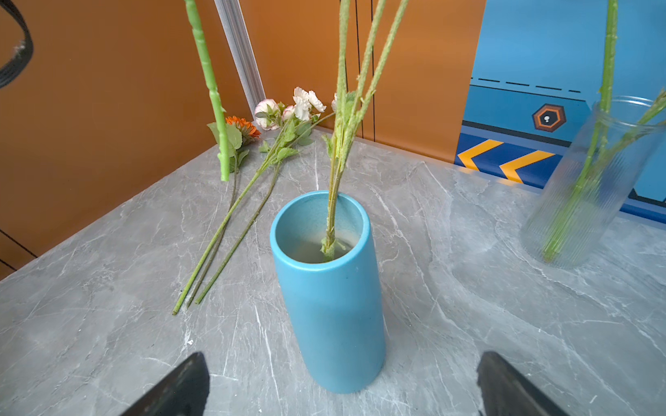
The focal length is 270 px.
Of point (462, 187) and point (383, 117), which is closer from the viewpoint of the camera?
point (462, 187)

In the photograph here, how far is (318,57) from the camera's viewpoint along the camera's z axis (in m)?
0.660

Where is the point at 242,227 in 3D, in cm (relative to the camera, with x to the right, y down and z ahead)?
(-17.0, 3.3, 52.1)

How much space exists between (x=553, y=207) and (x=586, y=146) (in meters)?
0.081

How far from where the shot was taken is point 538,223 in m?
0.379

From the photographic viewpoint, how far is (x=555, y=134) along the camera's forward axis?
0.452 m

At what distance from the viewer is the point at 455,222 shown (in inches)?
18.08

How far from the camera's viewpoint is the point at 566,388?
0.282 m

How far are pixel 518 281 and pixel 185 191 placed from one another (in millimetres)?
649

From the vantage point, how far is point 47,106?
20.97 inches

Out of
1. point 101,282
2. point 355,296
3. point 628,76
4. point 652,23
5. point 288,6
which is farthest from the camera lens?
point 288,6

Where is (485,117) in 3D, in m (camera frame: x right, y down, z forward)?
(0.288, -0.160, 0.505)

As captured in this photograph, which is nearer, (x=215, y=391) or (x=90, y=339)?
(x=215, y=391)

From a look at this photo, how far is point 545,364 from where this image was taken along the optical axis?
0.300 meters

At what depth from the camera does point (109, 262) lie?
50.2cm

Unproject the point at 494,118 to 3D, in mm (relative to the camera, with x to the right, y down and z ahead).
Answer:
(301, -156, 497)

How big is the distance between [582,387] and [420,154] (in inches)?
18.48

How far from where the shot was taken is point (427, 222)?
1.535 ft

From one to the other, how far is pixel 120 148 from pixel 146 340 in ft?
1.487

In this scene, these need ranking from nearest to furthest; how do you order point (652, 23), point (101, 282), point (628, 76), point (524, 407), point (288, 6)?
1. point (524, 407)
2. point (652, 23)
3. point (628, 76)
4. point (101, 282)
5. point (288, 6)

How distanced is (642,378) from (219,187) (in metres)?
0.706

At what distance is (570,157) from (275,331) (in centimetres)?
43.3

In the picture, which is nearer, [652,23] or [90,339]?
[652,23]
